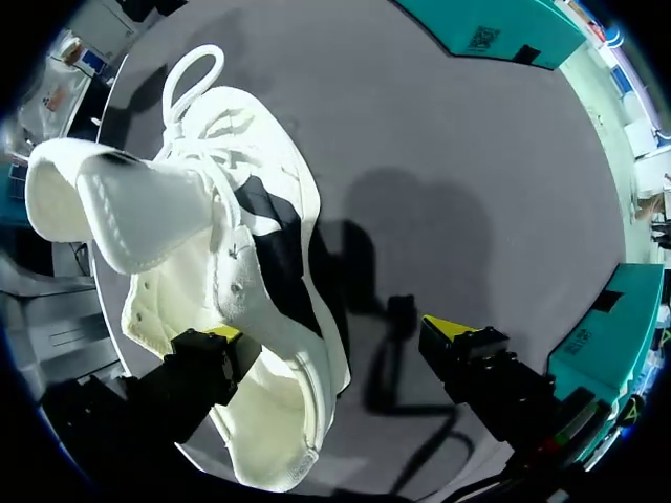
### How far is pixel (372, 376) from me, looking through this camera?
0.173 m

### What depth does the camera see pixel (438, 130) at?
0.176 m

### Pixel (415, 354) and pixel (372, 376): distance?
0.043 m

### i need the depth for pixel (516, 237)
0.168 m

### Along the viewing direction, how far away is pixel (396, 390)?
0.171 m

